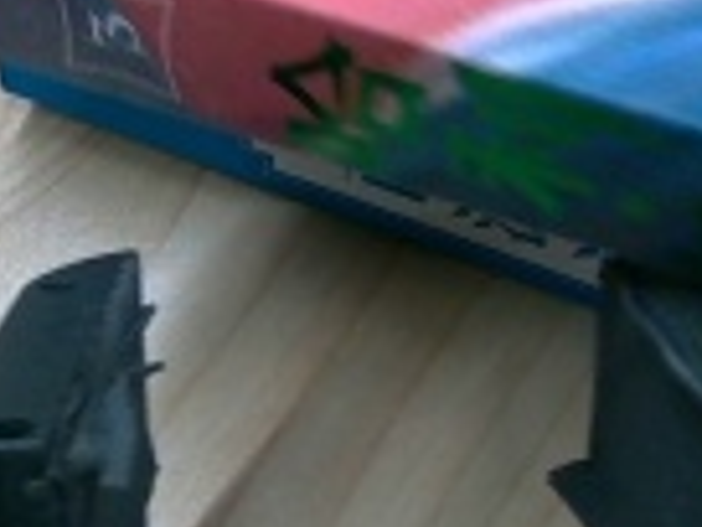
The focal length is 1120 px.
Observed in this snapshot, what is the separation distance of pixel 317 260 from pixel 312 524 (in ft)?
0.108

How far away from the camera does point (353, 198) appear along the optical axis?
0.130 meters

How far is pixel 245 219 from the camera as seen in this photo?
13.6cm

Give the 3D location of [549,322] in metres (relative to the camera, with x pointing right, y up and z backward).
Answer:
(0.022, -0.007, -0.128)

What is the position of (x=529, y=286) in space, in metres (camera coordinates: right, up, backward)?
(0.020, -0.003, -0.131)

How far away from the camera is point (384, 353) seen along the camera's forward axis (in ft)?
0.412

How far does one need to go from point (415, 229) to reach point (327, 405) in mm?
23

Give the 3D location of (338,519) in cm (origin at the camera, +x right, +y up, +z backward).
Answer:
(-0.1, -2.6, -11.4)

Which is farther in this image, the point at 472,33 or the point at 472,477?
the point at 472,477

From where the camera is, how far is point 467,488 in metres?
0.116

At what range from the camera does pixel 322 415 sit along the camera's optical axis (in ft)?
0.397

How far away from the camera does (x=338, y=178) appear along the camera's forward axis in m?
0.128

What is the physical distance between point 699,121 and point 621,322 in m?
0.017

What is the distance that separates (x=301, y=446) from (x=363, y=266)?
0.025 metres

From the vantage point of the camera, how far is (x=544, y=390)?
0.123 metres

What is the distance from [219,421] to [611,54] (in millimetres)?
61

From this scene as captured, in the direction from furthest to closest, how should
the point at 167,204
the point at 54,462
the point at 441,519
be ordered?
the point at 167,204 > the point at 441,519 > the point at 54,462

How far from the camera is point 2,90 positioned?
0.141 meters

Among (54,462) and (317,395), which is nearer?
(54,462)

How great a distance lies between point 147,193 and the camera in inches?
5.43

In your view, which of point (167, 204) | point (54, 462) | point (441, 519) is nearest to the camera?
point (54, 462)

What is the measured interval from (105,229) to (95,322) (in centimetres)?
4.5
